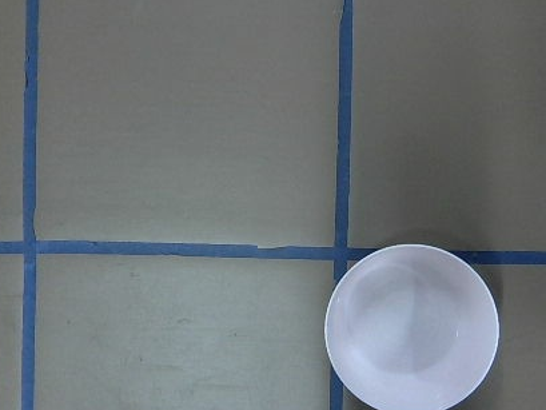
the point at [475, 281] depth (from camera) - 432 mm
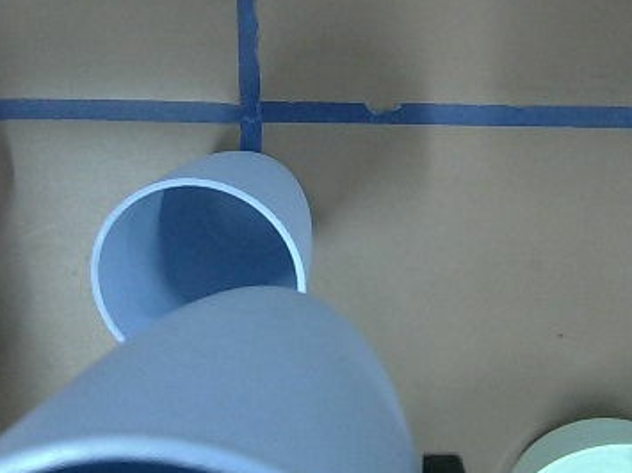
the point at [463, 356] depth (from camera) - 404 mm
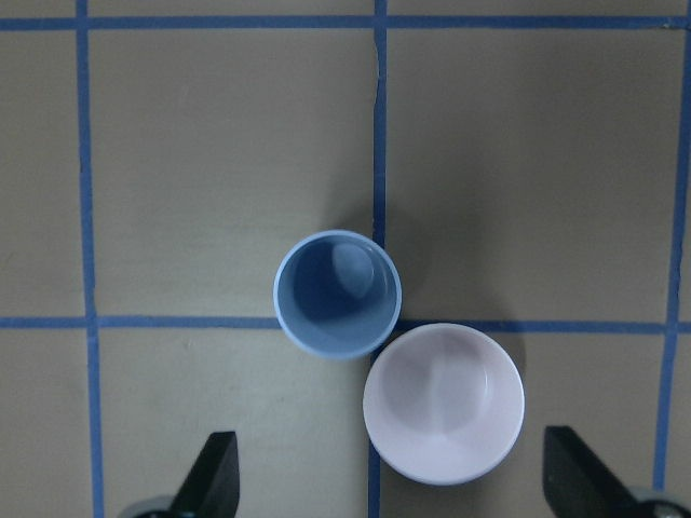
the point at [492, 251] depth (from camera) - 358 mm
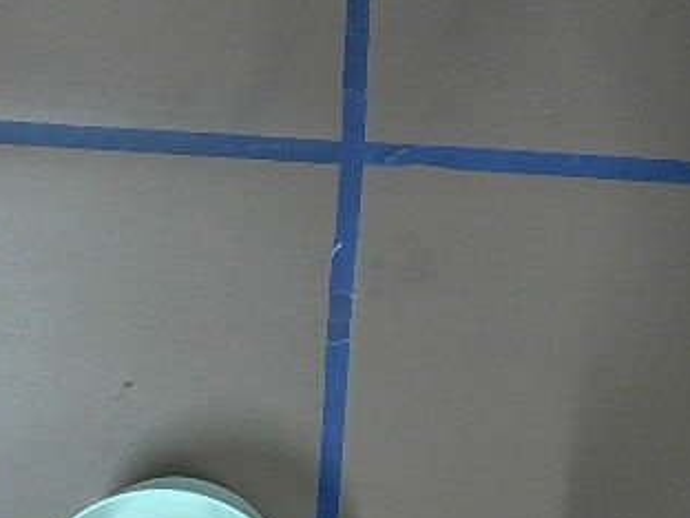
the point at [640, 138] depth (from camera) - 441 mm
